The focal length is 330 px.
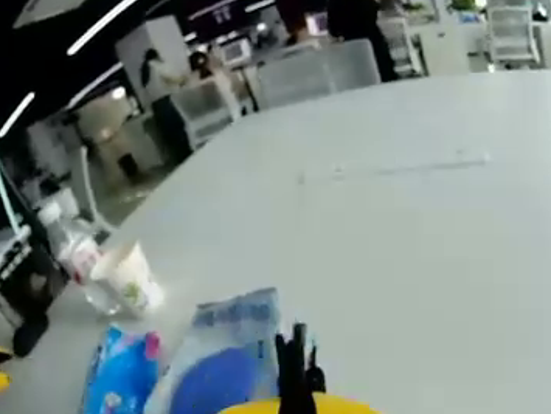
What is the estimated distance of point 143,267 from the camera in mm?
377

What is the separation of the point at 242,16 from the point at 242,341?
359.6cm

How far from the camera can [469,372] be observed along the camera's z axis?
18.2cm

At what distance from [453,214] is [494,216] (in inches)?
1.90

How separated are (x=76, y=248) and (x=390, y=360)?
1.254ft

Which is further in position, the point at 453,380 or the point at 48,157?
the point at 48,157

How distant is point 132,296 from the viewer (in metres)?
0.36

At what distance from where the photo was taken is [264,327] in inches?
10.95

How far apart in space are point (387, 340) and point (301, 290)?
109 millimetres

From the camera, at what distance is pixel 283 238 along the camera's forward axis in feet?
1.37

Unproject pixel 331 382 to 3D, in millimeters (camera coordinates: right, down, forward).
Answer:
(42, 133, 222)

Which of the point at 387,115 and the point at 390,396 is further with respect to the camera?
the point at 387,115

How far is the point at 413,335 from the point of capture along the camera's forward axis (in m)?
0.23

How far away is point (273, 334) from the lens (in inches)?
10.66

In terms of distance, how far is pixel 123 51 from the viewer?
156.15 inches

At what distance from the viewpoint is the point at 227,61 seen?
335.6 cm

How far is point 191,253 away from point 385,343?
0.32 m

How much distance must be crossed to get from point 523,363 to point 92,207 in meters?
1.68

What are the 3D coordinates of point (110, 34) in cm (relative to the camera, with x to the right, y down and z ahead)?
(-263.4, -287.0, 431.2)

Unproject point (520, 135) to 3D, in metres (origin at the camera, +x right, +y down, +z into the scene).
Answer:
(0.401, -0.134, 0.425)

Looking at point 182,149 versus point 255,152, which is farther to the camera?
point 182,149

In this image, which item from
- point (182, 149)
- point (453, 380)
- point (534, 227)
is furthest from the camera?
point (182, 149)

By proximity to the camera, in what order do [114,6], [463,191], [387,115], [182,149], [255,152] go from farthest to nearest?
[114,6] > [182,149] > [255,152] > [387,115] > [463,191]
